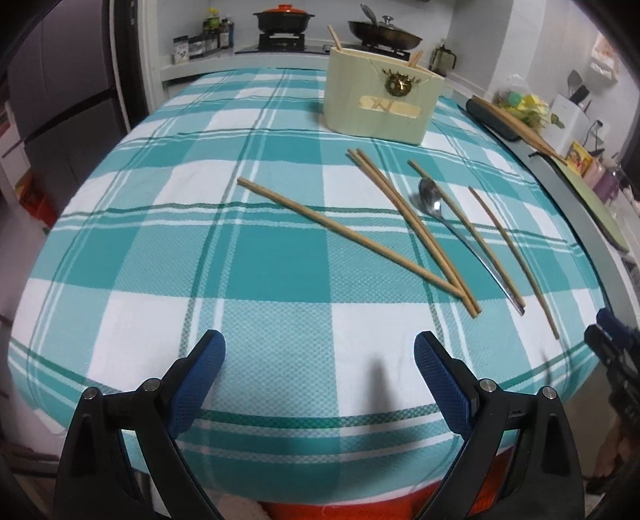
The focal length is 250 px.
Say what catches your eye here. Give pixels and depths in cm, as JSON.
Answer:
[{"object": "teal checked tablecloth", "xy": [260, 256], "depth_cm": 18.0}, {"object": "cream utensil holder", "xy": [380, 100], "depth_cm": 27.4}, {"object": "metal spoon", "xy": [430, 198], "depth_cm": 22.6}]

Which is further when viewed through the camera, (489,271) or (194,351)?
(489,271)

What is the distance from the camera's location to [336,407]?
122 millimetres

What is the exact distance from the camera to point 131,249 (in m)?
0.170

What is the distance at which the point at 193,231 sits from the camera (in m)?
0.188

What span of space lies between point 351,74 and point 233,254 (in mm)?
265

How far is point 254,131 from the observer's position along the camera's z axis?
30.2 cm

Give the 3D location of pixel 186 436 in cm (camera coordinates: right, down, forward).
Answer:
(-7.4, 9.6, 9.9)

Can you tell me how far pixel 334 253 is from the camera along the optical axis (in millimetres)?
189

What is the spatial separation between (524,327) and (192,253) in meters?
0.297

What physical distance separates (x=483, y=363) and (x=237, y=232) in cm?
21.8

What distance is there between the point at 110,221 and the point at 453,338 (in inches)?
12.97

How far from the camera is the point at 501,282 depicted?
19.2cm

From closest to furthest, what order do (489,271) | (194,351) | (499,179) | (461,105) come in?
(194,351)
(489,271)
(499,179)
(461,105)

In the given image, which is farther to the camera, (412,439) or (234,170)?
(234,170)

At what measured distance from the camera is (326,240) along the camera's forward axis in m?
0.197

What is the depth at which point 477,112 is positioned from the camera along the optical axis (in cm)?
51.7

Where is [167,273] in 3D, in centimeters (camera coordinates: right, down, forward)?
(-11.3, 0.6, 16.2)
